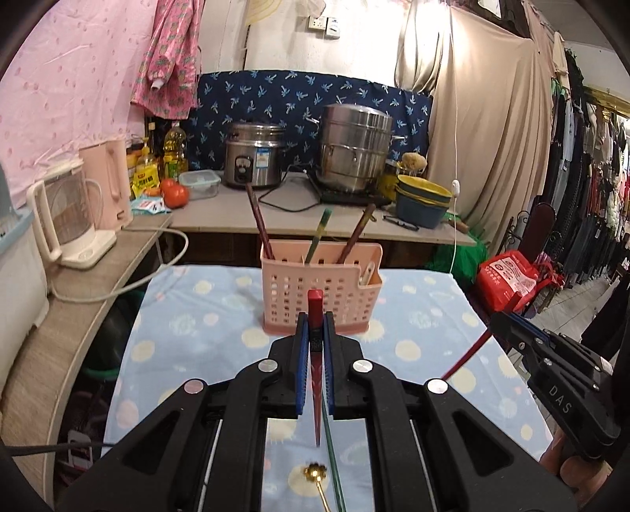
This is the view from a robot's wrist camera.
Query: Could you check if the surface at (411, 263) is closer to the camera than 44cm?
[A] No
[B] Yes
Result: A
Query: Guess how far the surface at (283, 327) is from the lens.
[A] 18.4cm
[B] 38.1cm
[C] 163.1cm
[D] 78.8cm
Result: B
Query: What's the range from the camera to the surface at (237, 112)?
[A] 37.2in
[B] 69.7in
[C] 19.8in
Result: A
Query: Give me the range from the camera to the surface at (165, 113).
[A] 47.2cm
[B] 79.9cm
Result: B
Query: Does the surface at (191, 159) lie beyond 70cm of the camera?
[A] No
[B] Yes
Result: B
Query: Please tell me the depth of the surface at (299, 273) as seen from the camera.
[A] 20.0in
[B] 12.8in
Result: B
